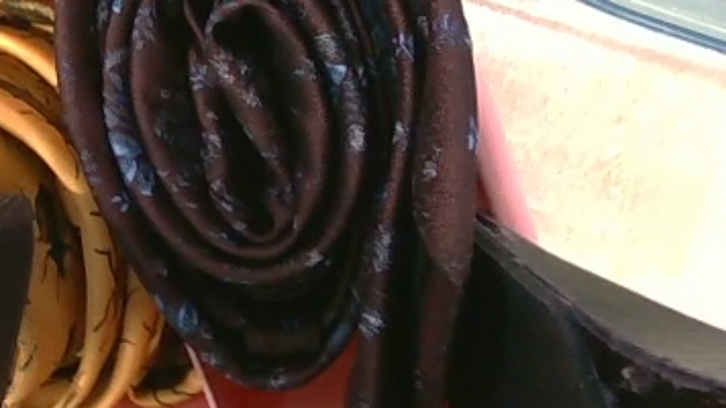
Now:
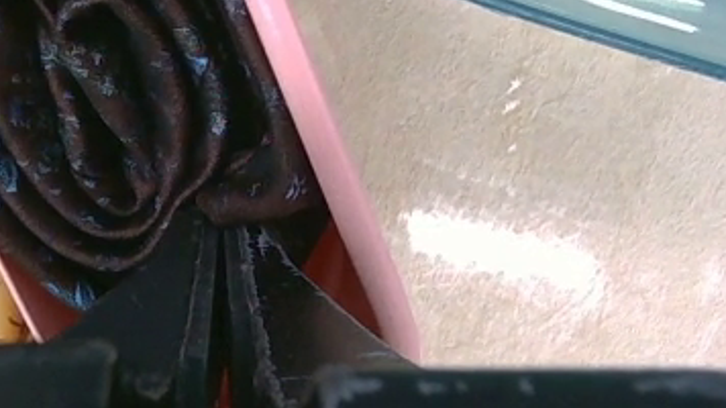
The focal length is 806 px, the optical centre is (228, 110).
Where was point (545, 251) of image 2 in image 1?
hidden
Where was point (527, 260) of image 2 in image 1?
hidden
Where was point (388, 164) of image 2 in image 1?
hidden
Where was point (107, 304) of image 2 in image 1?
on the gripper
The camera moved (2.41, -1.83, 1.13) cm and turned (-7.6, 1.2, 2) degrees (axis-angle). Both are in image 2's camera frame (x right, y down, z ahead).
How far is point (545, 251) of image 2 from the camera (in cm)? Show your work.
Match in image 1: hidden, so can't triangulate
Estimated depth ≈ 20.1 cm
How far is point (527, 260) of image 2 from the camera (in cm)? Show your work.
Match in image 1: hidden, so can't triangulate
Estimated depth ≈ 20.2 cm
